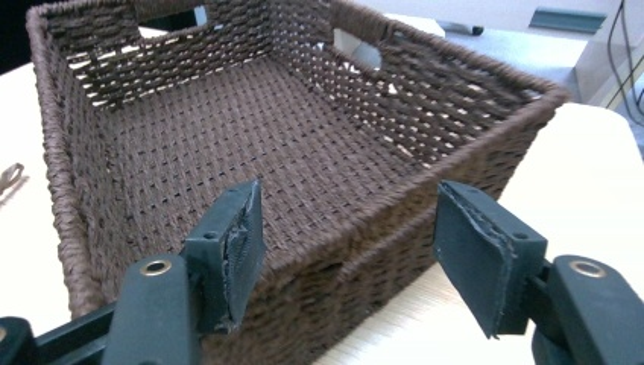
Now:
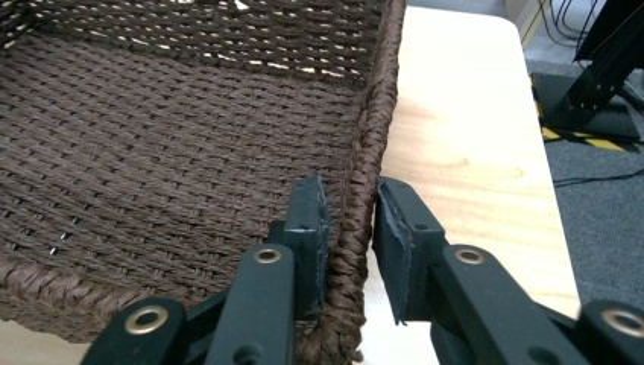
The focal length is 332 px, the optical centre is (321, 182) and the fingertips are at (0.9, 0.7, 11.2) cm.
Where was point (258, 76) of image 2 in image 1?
[381, 152]
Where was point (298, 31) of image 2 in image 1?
[429, 129]
